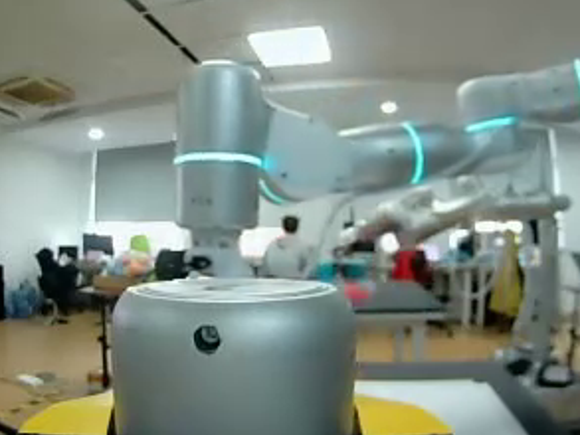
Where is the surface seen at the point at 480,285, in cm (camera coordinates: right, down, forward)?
(225.8, 79.4, 456.2)

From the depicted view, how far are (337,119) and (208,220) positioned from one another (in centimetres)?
479.1

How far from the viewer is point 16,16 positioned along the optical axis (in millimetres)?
2306

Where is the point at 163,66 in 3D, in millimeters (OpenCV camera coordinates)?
(-1139, -1402, 3556)

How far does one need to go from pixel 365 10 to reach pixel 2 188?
4.772 m

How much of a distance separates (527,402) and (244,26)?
3092mm

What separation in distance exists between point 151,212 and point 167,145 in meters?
0.960

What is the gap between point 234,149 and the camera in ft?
1.417

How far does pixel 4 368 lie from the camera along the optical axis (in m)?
2.543

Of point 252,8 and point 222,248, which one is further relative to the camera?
point 252,8

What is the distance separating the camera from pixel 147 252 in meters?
2.433

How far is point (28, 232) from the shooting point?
16.148 ft

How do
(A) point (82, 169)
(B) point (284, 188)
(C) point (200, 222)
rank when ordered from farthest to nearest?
(A) point (82, 169) > (B) point (284, 188) > (C) point (200, 222)

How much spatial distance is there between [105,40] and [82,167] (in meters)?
3.487

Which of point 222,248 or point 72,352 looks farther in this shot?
point 72,352

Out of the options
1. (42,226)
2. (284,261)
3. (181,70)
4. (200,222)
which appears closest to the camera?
(200,222)

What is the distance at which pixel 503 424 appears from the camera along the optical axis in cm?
45.7

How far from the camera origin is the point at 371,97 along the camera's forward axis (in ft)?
14.253

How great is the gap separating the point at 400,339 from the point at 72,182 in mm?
5272

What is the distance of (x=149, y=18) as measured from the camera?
8.831ft

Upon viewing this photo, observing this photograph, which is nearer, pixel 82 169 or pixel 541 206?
pixel 541 206

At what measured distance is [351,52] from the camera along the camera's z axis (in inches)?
136.26

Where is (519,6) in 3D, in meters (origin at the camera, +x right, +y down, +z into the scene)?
(1.738, -1.529, 2.478)
